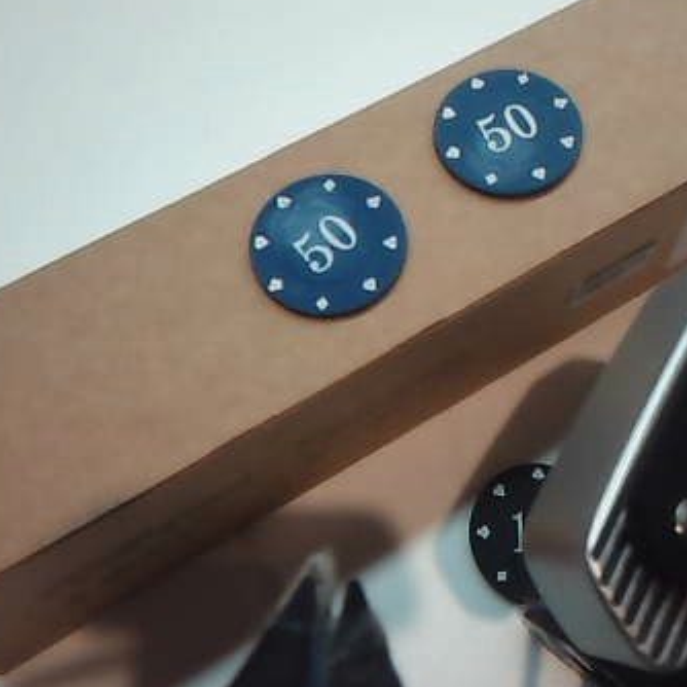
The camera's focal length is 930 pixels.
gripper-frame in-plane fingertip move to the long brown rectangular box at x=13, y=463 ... Left: 8.1 centimetres, then down: 6.3 centimetres.
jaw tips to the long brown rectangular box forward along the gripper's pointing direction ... 9.2 centimetres.
